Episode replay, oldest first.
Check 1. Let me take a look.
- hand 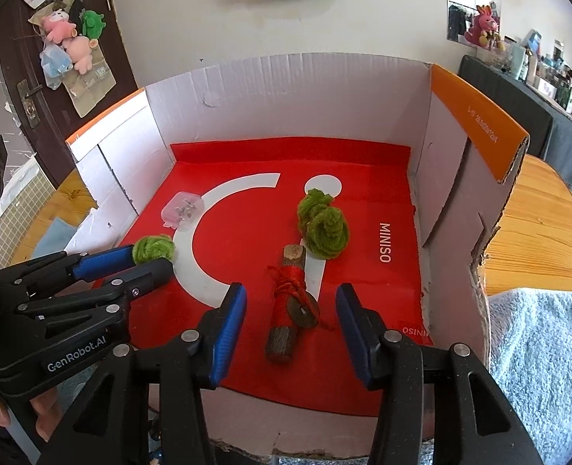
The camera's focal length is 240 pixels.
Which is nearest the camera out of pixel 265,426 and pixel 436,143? pixel 265,426
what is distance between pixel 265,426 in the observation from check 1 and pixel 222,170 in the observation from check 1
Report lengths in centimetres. ~23 centimeters
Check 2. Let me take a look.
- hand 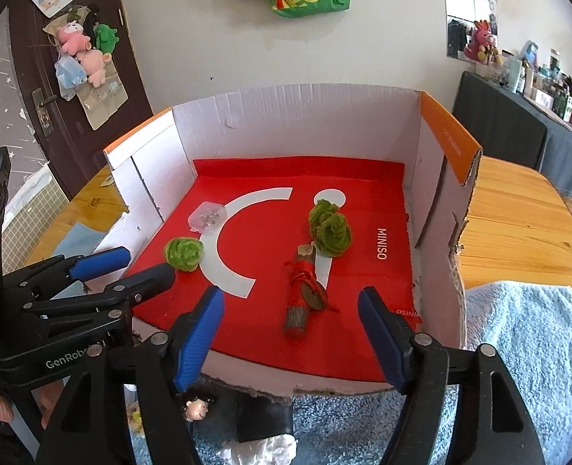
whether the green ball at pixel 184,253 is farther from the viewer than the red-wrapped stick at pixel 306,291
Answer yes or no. yes
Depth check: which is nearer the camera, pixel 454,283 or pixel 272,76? pixel 454,283
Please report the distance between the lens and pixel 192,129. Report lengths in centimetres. ~26 centimeters
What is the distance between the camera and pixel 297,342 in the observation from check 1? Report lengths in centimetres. ~12 centimeters
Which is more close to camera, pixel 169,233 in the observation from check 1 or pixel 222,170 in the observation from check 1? pixel 169,233 in the observation from check 1
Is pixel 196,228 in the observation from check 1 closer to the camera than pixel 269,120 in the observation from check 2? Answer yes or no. yes
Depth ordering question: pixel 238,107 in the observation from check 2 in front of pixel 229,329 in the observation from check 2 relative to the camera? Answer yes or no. no
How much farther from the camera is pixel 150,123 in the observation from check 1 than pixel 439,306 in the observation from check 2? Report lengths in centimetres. 10 centimeters
